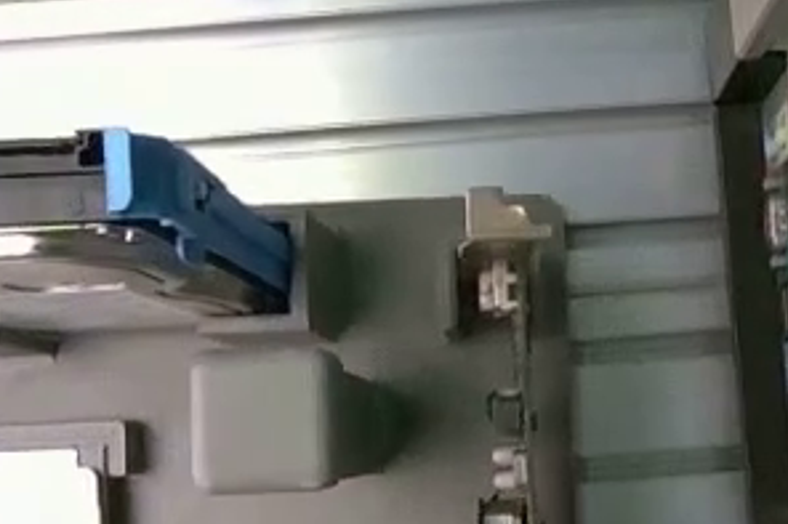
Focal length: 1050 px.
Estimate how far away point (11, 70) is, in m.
0.360
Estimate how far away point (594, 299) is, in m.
0.356
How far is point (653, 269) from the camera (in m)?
0.356
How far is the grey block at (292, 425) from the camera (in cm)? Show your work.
Physical size: about 2.8 cm
Edges: (292, 349), (292, 490)
Size in pixels = 490 - 349 = 141 px
Distance = focal length * physical size / size in pixels = 1050 * 2.8 / 141 = 20.9 cm
